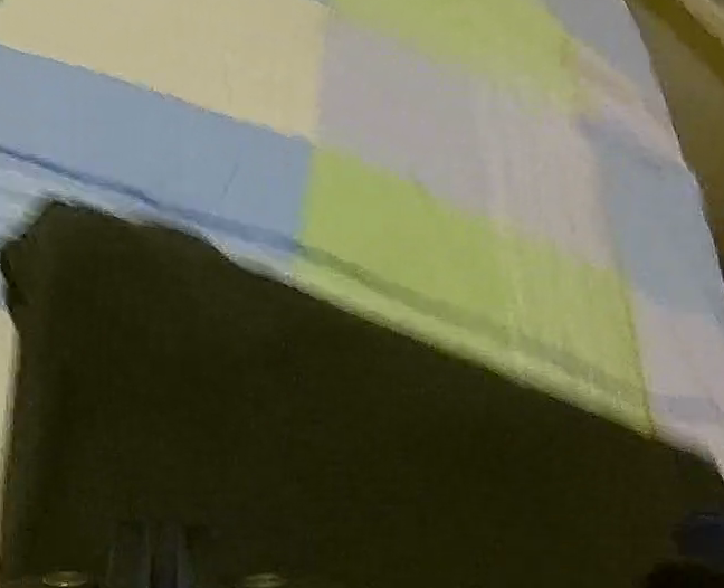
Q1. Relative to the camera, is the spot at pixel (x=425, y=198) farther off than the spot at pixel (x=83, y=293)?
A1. yes

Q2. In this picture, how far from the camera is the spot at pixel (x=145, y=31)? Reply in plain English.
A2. The camera sees the spot at pixel (x=145, y=31) at a depth of 39.1 centimeters.

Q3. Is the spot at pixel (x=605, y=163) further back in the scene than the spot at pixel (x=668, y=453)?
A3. yes

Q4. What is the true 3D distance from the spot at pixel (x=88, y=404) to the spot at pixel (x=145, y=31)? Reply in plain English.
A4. The distance of the spot at pixel (x=88, y=404) from the spot at pixel (x=145, y=31) is about 25.2 centimeters.

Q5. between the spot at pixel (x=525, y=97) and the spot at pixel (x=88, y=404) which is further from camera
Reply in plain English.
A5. As for the spot at pixel (x=525, y=97) and the spot at pixel (x=88, y=404), the farther away is the spot at pixel (x=525, y=97).

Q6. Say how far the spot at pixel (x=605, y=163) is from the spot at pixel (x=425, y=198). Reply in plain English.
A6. The direct distance between the spot at pixel (x=605, y=163) and the spot at pixel (x=425, y=198) works out to 15.2 centimeters.

